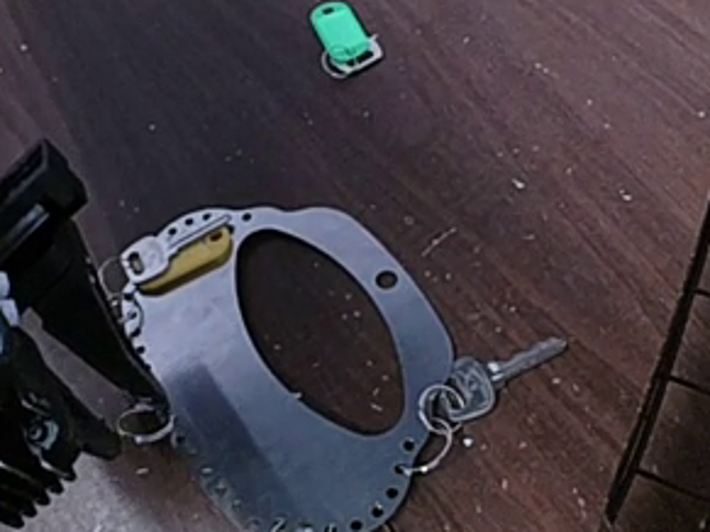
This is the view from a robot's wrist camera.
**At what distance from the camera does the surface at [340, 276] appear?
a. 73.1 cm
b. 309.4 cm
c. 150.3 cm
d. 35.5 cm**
d

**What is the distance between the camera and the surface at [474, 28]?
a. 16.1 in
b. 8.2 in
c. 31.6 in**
a

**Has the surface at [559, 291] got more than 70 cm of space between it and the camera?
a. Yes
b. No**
b

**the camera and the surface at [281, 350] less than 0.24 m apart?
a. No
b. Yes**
a

